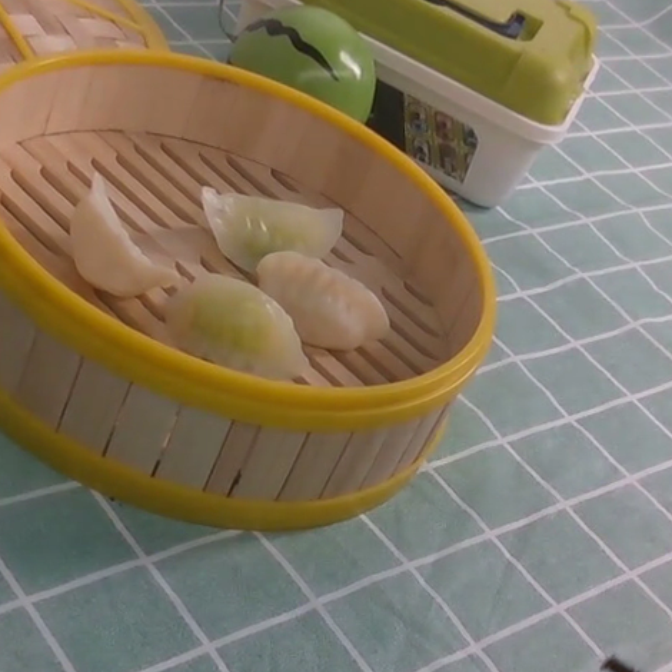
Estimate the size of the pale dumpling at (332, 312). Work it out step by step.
Actual size ≈ 5.6 cm
Opposite edges: (258, 266), (376, 339)
Size in pixels = √((376 − 258)² + (339 − 266)²) = 139 px
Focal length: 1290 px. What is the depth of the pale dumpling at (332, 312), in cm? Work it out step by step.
Depth = focal length × actual size / size in pixels = 1290 × 5.6 / 139 = 52.0 cm
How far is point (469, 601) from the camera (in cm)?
48.0
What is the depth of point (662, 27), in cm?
100.8
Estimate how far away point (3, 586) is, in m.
0.415
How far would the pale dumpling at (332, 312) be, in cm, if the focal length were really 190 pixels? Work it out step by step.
Depth = focal length × actual size / size in pixels = 190 × 5.6 / 139 = 7.7 cm
